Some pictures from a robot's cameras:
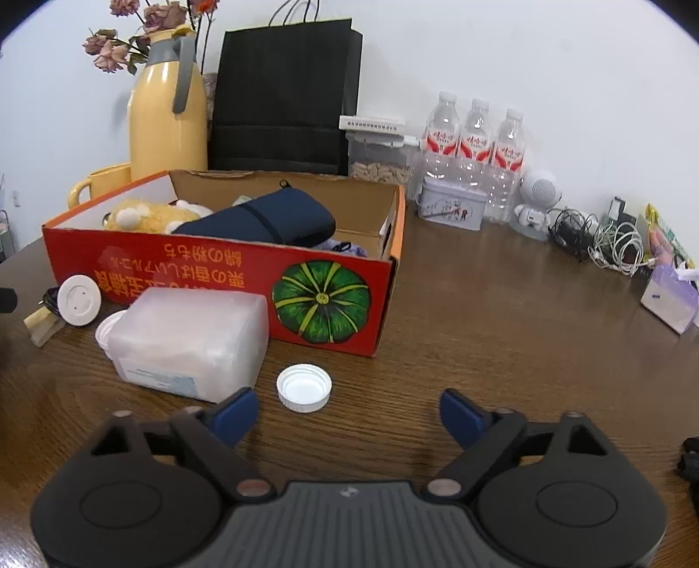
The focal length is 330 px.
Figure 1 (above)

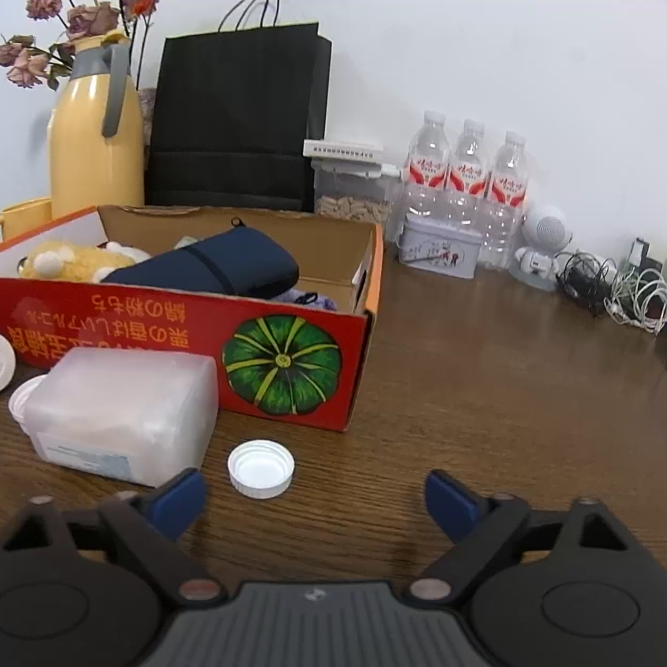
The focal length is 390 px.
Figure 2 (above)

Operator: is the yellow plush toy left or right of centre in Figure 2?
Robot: left
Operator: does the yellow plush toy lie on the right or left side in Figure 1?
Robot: left
